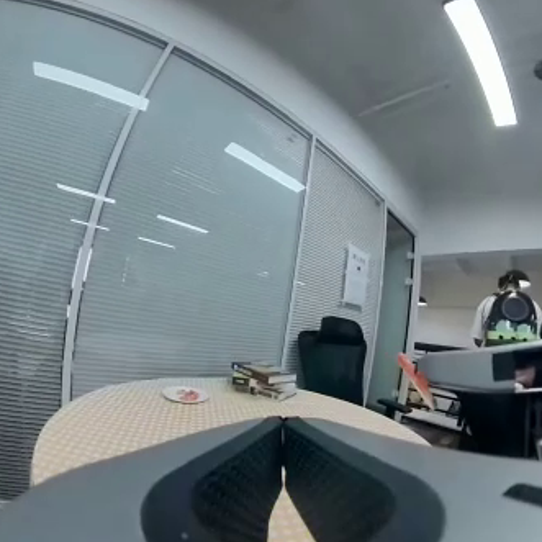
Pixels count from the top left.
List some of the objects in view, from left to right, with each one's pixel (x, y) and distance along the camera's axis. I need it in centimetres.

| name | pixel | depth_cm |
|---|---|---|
| stack of books | [272, 382] | 86.6 |
| black office chair | [331, 357] | 150.6 |
| white paper sign | [357, 267] | 193.8 |

